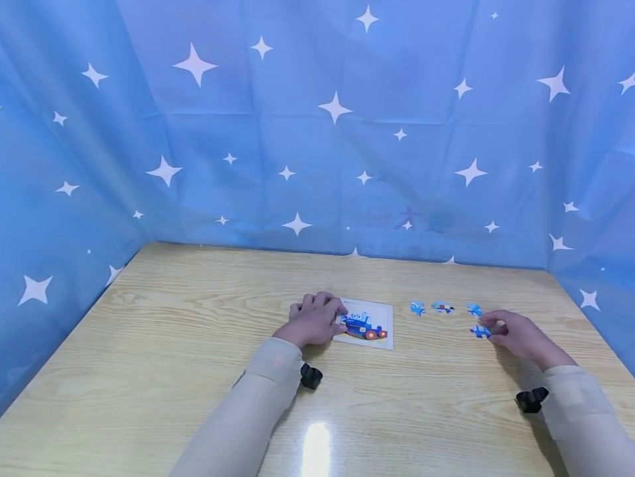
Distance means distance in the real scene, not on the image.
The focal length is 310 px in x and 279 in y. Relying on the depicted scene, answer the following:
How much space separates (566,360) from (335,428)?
0.358 metres

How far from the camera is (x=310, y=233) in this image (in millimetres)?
718

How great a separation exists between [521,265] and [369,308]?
0.424 metres

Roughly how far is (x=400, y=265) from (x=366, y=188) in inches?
8.86

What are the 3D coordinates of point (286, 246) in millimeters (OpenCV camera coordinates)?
(-72, 21, 733)

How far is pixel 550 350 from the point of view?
1.506 feet

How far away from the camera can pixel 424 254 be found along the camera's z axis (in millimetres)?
744

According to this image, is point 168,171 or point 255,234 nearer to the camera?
point 168,171

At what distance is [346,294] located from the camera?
656 mm

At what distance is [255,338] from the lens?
1.846ft

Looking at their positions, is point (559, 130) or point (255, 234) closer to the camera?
point (559, 130)

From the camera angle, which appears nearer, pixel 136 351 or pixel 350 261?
pixel 136 351

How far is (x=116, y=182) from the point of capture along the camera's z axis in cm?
59.4

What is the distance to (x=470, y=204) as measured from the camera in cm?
66.1

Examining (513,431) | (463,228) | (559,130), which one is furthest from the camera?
(463,228)

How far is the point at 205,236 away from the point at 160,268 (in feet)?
0.385

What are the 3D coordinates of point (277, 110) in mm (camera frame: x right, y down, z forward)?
(-72, -258, 574)

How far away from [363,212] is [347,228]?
2.27 inches

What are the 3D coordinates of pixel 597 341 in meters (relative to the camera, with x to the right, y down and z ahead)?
(0.555, 0.227, 0.589)

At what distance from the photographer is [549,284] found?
0.705 m

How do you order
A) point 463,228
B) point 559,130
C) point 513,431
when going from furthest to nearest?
point 463,228 → point 559,130 → point 513,431

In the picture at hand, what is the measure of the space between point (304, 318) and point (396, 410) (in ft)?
0.682

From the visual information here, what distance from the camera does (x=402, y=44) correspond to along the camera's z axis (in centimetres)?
47.8
